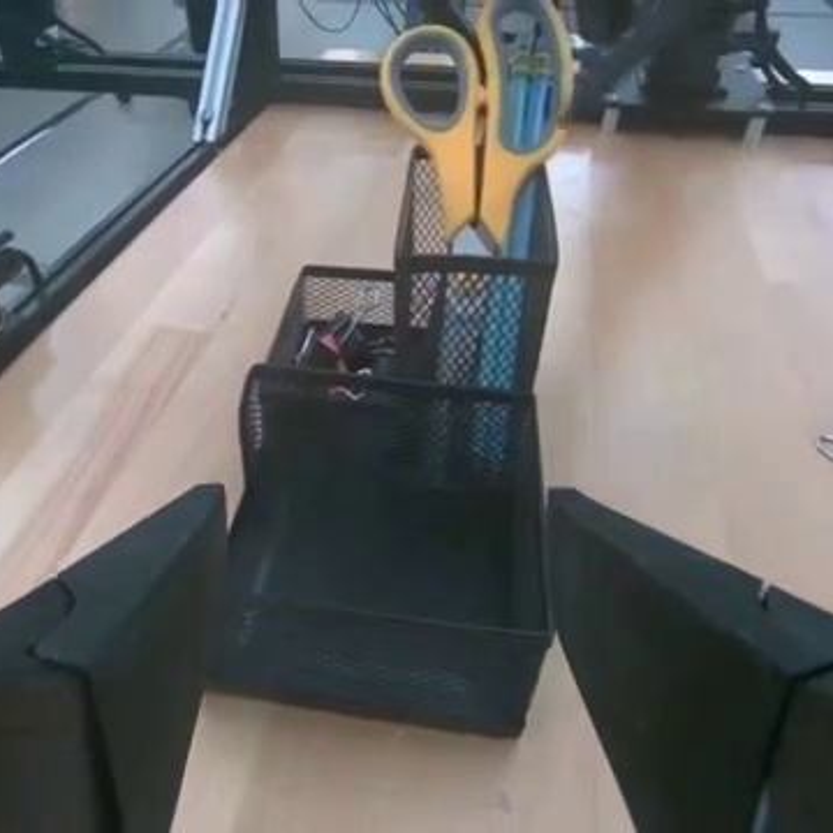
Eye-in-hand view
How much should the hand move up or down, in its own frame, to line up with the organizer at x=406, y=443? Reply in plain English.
Shift 5.0 cm down.

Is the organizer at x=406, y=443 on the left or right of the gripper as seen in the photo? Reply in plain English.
Right, that's it.

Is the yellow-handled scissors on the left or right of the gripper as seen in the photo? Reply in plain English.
Right, that's it.

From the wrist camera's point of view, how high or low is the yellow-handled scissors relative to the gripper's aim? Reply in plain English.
3.7 cm up relative to the gripper axis.

